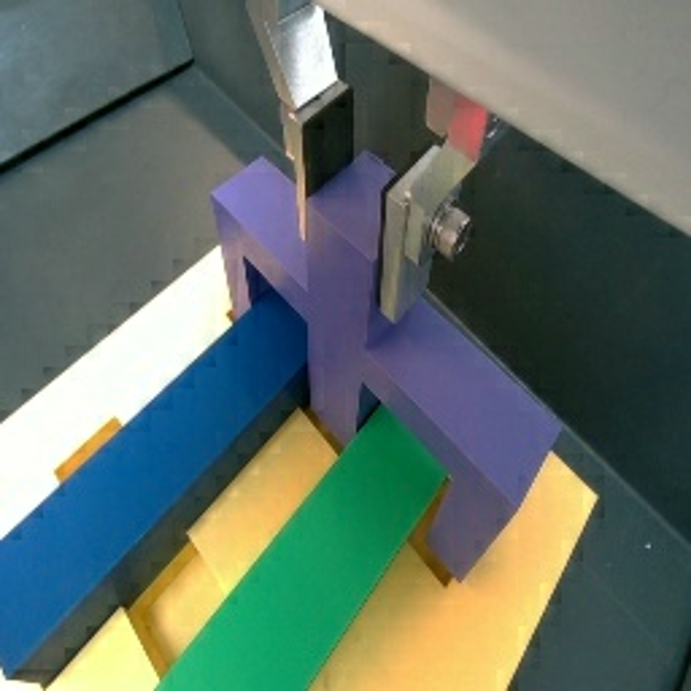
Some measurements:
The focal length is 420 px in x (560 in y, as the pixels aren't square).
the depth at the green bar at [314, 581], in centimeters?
15.7
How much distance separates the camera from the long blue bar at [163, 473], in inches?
6.9
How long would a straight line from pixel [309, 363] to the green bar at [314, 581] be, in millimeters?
72
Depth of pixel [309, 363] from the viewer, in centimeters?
19.7
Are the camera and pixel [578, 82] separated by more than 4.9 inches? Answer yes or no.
no
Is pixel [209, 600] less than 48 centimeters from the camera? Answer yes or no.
yes
